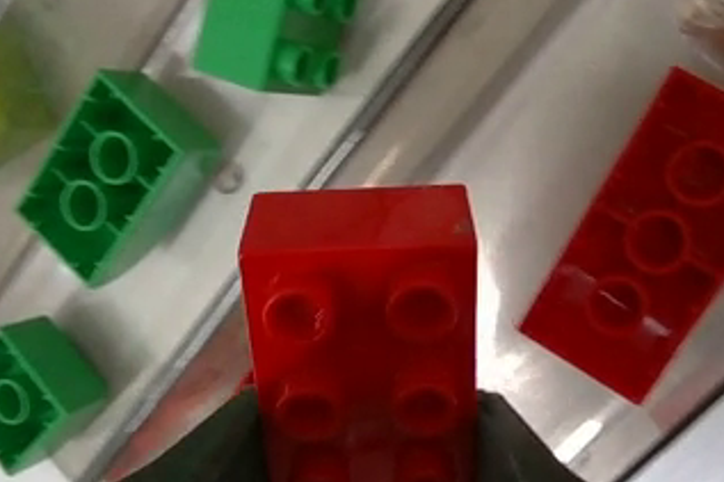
If the green brick near (129,165) and the green lego near (282,5) swapped places, which one would move rightward in the picture, the green brick near (129,165) or the green lego near (282,5)?
A. the green lego B. the green brick
Answer:
B. the green brick
Sweeping across the image from its right edge, which of the green brick near (129,165) or the green lego near (282,5) would the gripper draw level with first?
A. the green brick B. the green lego
Answer:
B. the green lego
